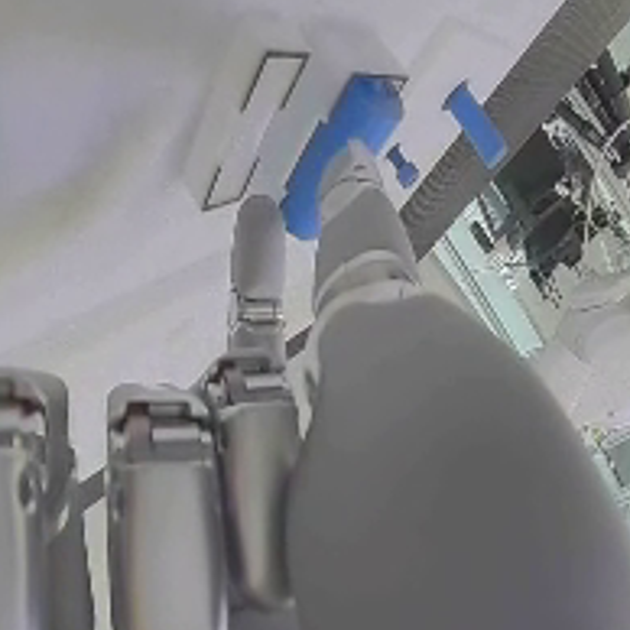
<question>How far does the spot at (14, 180) lie from the point of view of this shot in millimeters? Just the number.</question>
<answer>95</answer>
<question>Tell me the distance from the viewpoint to the spot at (56, 258). Measure in millimeters. Just the number.</question>
<answer>128</answer>
<question>The spot at (170, 47) is how far from the camera in millimeters? Just the number.</question>
<answer>103</answer>
